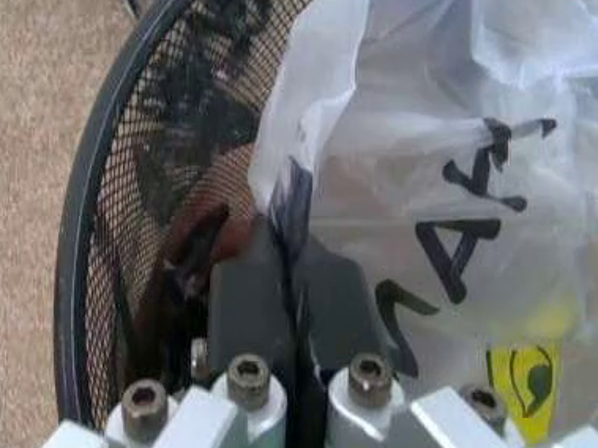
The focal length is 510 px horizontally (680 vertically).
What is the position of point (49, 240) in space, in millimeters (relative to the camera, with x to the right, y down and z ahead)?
(-195, 9, 375)

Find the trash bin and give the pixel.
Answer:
(103, 226)

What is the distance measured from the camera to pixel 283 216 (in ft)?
0.417

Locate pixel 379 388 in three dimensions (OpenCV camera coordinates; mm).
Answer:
(13, 21, 87)

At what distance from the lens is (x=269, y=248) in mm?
123

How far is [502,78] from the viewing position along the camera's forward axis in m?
0.183

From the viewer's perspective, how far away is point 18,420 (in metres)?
0.331

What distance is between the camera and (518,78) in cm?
18.5

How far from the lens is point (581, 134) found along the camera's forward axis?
0.625ft

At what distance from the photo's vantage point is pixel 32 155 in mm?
390

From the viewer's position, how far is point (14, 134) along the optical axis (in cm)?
39.1
